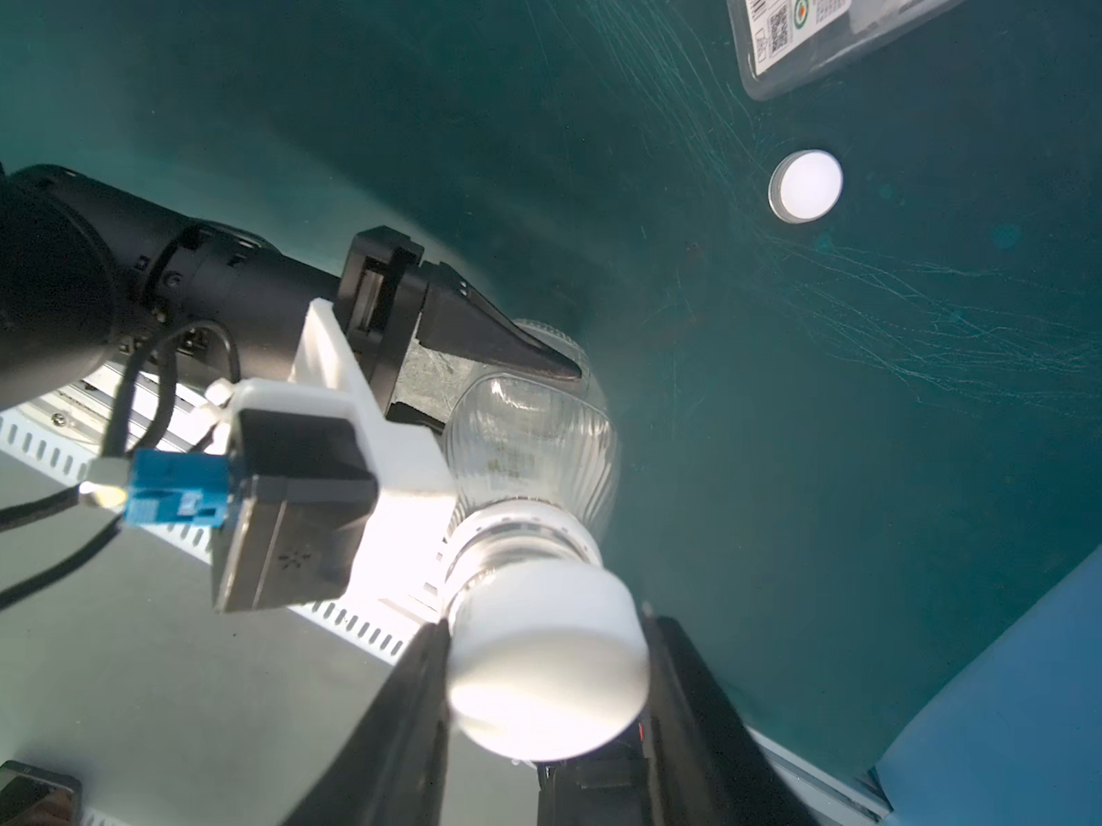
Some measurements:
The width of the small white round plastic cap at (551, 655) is 4 centimeters.
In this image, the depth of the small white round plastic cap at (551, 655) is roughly 8 centimeters.
